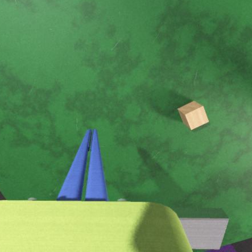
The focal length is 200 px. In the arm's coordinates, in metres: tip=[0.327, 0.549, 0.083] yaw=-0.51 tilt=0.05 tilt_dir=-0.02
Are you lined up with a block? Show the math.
Block: pixel (193, 115)
Going straight down, the gripper lands at: (93, 93)
Gap right in the image ≈ 0.145 m
Gap up in the image ≈ -0.027 m
Image right, in the arm's axes = (cos(yaw), sin(yaw)) = (cos(-0.51), sin(-0.51)) = (0.873, -0.488)
Image up, in the arm's axes = (-sin(yaw), cos(yaw)) = (0.488, 0.873)
Move = gap right × image right + gap up × image up = 0.145 × (0.873, -0.488) + (-0.027) × (0.488, 0.873) = (0.113, -0.094) m
Target = tip + move = (0.327, 0.549) + (0.113, -0.094) = (0.440, 0.455) m
Distance to move = √(0.113² + (-0.094)²) = 0.147 m
Lined up (within 0.02 m)? 0.147 ≥ 0.02, so no
